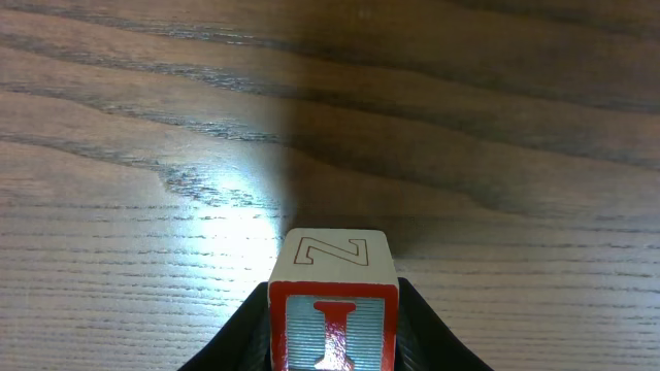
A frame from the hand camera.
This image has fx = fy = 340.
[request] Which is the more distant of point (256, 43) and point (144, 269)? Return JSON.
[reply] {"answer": "point (144, 269)"}
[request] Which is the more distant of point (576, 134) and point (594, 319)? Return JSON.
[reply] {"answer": "point (594, 319)"}
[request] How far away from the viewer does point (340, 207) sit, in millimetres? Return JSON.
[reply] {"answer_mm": 102}
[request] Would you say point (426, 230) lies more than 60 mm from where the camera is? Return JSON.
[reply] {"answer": true}
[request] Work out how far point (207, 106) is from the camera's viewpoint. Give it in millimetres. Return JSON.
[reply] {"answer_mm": 92}
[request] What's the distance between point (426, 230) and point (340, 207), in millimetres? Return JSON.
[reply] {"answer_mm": 28}
